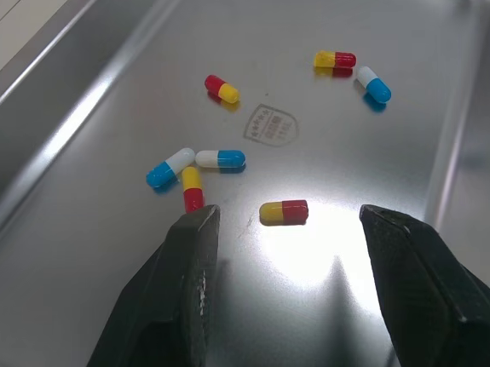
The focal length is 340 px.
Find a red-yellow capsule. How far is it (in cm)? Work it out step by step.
Pixel: (284, 211)
Endpoints: (259, 214), (307, 212)
Size in pixels = sqrt((307 - 259)^2 + (214 - 212)^2) = 48 px
Actual size ≈ 1.8 cm
Depth = focal length * actual size / size in pixels = 340 * 1.8 / 48 = 12.8 cm
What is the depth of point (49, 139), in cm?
14.9
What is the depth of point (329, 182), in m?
0.137
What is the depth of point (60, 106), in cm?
15.2
